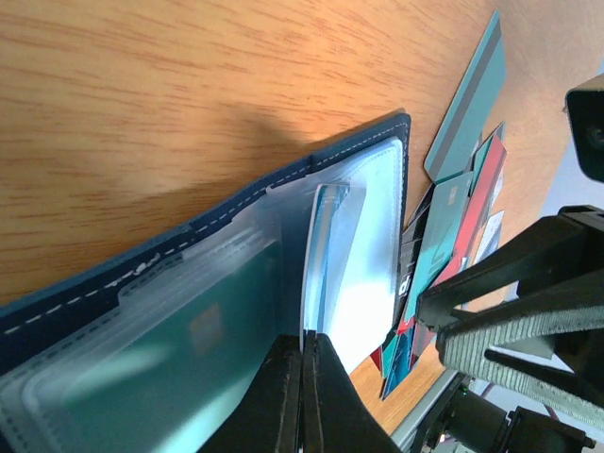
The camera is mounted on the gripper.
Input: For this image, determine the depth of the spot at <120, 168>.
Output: 6.9 centimetres
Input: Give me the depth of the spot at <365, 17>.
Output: 10.7 centimetres
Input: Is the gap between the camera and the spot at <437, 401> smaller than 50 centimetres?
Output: Yep
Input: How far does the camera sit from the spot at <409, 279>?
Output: 20.8 centimetres
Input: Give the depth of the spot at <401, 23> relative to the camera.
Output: 12.1 centimetres
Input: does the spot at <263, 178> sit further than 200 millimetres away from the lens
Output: Nope
